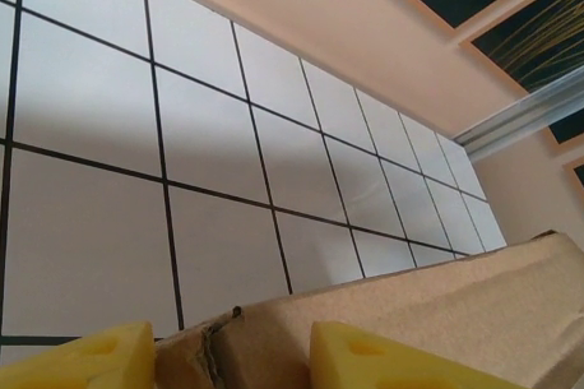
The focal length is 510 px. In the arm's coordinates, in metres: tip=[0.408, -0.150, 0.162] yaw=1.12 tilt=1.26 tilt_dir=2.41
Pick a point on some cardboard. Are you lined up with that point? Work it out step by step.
Cardboard: pixel (528, 313)
Where the gripper would land if it went straight down: (229, 347)
Gap right in the picture ~ 0.135 m
Gap up in the picture ~ 0.041 m
Picture right, in the arm's axes = (cos(yaw), sin(yaw)) = (cos(1.12), sin(1.12)) = (0.436, 0.900)
Picture up, in the arm's axes = (-sin(yaw), cos(yaw)) = (-0.900, 0.436)
Move = gap right * picture right + gap up * picture up = 0.135 * (0.436, 0.900) + 0.041 * (-0.900, 0.436) = (0.022, 0.139) m
Goal = tip + move = (0.408, -0.150) + (0.022, 0.139) = (0.430, -0.011) m
Distance to move = sqrt(0.022**2 + 0.139**2) = 0.141 m
Lined up (within 0.02 m)? 0.141 >= 0.02, so no
